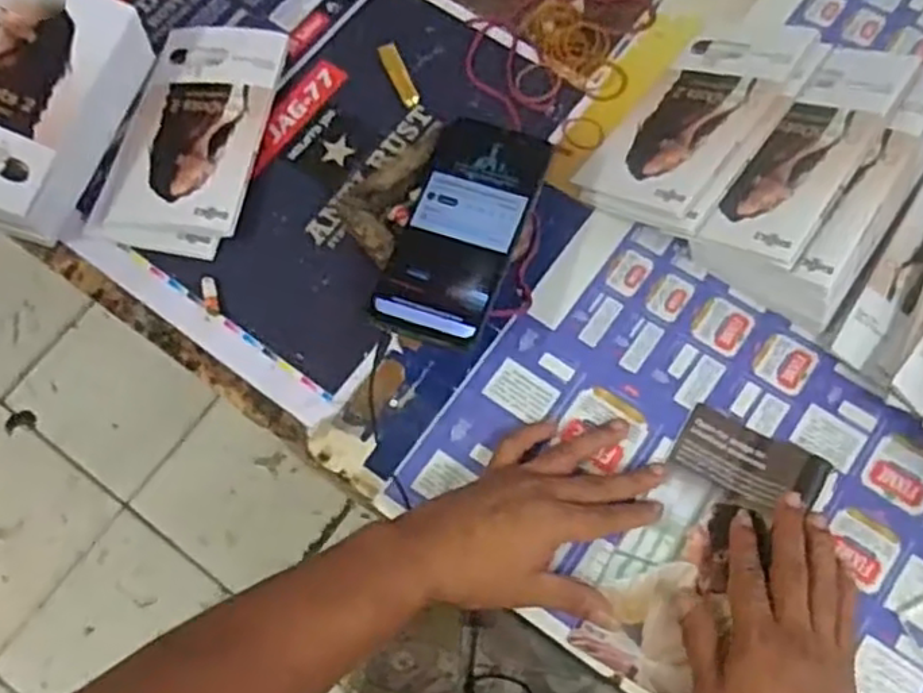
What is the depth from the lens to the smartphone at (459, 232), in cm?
53.4
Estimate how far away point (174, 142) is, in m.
0.598
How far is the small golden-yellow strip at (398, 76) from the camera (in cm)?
63.1
